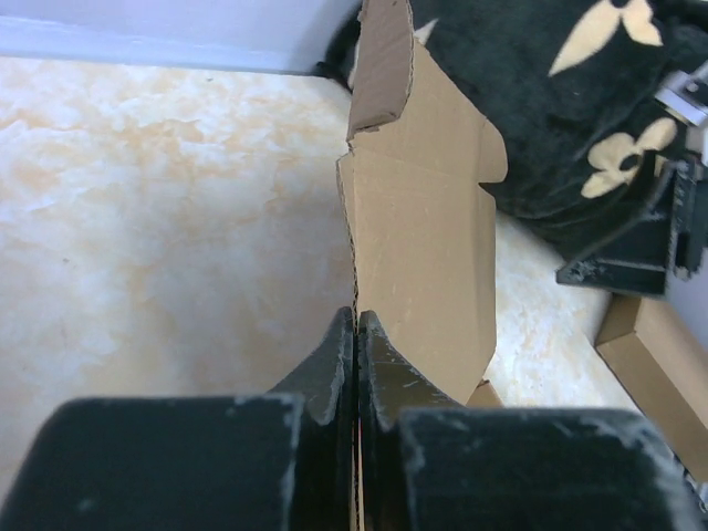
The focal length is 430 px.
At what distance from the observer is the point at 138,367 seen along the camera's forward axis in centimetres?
30.1

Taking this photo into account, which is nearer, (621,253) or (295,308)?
(621,253)

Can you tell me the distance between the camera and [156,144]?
1.271 ft

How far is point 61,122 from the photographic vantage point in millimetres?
347

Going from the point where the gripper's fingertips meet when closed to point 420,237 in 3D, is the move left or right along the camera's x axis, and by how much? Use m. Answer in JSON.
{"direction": "right", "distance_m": 0.033}

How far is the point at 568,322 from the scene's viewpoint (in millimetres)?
647

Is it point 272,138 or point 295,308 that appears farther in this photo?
point 272,138

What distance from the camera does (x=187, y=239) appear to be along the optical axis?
364 mm

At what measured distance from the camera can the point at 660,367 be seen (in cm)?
61.5

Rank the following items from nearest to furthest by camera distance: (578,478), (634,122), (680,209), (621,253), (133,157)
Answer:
(578,478), (680,209), (621,253), (133,157), (634,122)

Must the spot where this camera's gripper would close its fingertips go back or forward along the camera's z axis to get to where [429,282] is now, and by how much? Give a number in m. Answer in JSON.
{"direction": "forward", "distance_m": 0.105}

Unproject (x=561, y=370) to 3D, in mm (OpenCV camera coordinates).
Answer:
(274, 141, 583)

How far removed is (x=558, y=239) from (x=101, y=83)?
1.999 ft

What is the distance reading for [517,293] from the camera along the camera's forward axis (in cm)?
60.4

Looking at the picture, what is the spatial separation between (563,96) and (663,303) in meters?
0.456

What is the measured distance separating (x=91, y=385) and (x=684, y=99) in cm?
45.9

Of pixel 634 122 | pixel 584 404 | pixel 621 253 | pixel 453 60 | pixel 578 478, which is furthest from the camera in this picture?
pixel 584 404

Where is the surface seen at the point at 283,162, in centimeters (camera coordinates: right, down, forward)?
(-8.2, -11.2, 46.6)

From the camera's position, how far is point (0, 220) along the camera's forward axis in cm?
29.3

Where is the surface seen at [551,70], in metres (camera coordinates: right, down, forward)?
(0.205, -0.210, 0.458)

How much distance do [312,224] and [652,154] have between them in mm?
332

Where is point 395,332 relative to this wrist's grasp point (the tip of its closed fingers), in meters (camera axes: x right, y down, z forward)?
(0.017, 0.013, 0.063)

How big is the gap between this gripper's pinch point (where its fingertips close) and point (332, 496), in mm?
89

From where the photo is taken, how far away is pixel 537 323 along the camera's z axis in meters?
0.600

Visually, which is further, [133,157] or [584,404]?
[584,404]

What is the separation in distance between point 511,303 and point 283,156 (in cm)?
35.6

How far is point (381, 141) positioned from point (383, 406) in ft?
0.465
